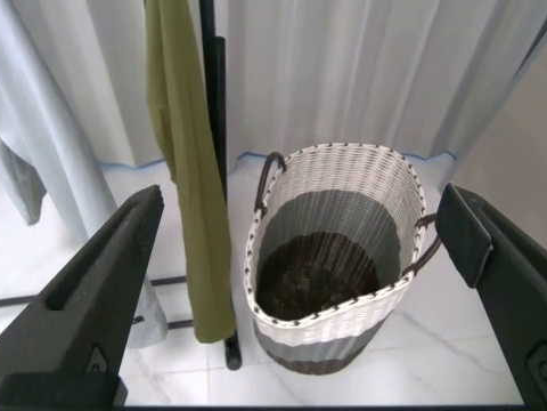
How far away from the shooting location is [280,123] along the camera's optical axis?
1.382 metres

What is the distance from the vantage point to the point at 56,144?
420 millimetres

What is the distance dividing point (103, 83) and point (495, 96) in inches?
55.53

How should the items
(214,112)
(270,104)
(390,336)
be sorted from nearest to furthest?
(214,112), (390,336), (270,104)

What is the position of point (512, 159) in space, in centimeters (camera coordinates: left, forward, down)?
(-77.9, 119.1, -15.1)

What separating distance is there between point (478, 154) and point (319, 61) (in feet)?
2.189

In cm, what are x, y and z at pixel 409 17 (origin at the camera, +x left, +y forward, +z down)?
(-42.8, 114.8, -59.0)

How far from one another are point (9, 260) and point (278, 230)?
2.764 ft

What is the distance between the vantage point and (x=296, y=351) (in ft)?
2.429

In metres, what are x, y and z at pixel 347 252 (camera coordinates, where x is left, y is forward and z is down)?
(-0.219, 1.096, 0.139)

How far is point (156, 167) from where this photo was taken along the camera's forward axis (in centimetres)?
144.7

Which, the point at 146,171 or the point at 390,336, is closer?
the point at 390,336

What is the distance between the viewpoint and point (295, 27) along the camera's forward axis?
44.36 inches

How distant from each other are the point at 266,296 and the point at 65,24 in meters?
0.962

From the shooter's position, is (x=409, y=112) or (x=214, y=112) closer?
(x=214, y=112)

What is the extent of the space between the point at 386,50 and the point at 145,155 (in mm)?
948

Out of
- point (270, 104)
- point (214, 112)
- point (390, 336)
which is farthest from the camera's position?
point (270, 104)

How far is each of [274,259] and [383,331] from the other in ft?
1.242

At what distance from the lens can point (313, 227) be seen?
41.50 inches

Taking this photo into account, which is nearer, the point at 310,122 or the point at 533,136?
the point at 533,136

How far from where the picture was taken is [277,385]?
0.931 metres

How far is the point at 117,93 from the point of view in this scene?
3.951 feet

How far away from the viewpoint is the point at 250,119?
137.3 cm
